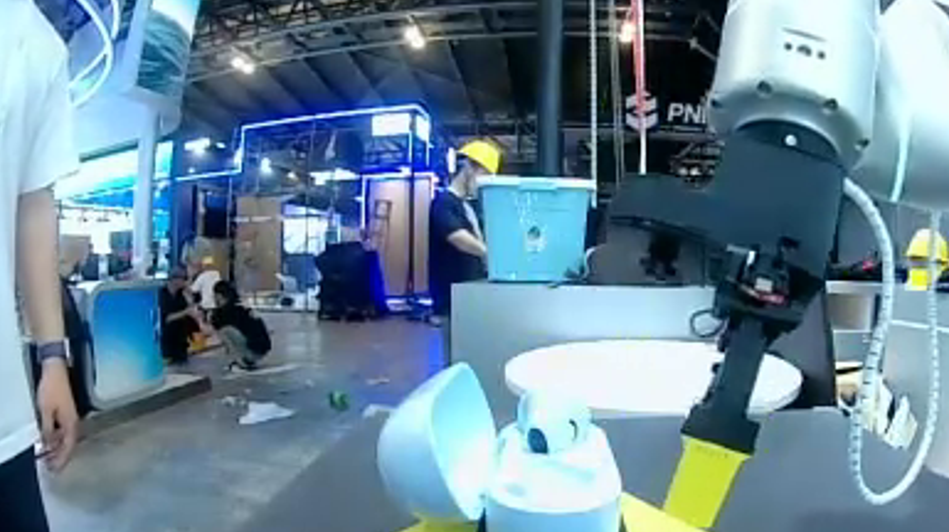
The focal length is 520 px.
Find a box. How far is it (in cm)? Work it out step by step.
Pixel: (536, 215)
Opposite edges: (486, 230), (585, 230)
Span in pixels = 585 − 486 = 99 px
Real span ≈ 30.2 cm
Depth = focal length × real span / span in pixels = 520 × 30.2 / 99 = 158.6 cm
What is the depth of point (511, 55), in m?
5.73
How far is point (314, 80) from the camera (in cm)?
578.4
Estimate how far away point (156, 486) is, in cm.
158.0
